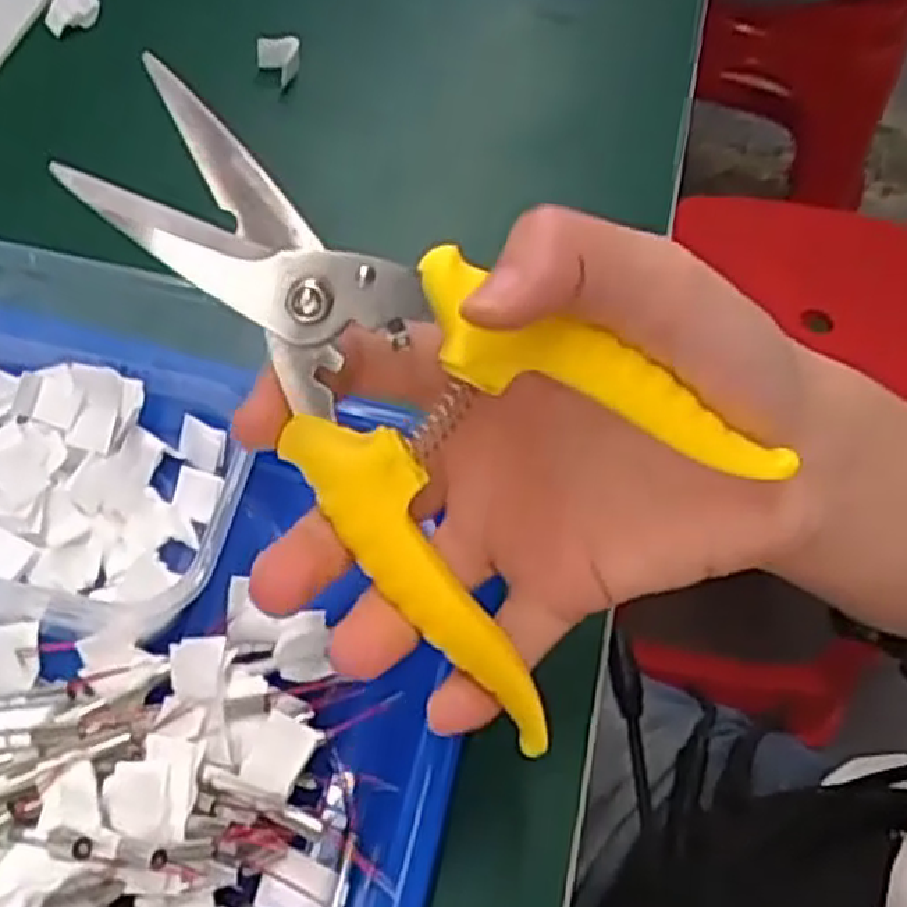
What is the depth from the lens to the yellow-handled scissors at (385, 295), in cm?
24.5
